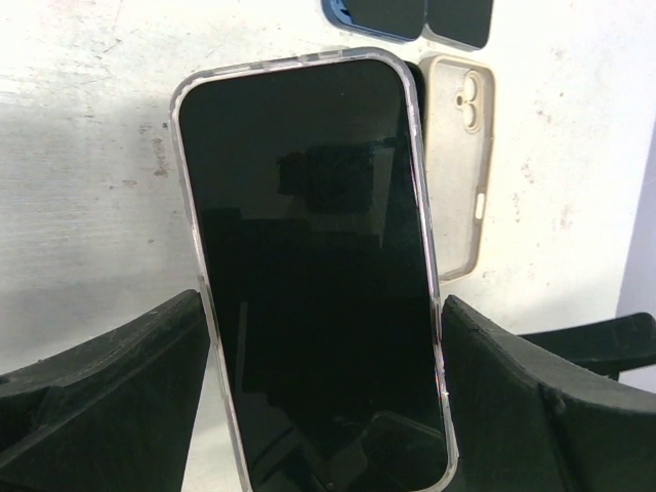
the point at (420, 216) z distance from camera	0.136 m
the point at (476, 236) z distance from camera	0.342 m
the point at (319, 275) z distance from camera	0.139 m
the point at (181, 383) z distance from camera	0.119 m
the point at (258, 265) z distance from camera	0.139 m
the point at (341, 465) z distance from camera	0.149 m
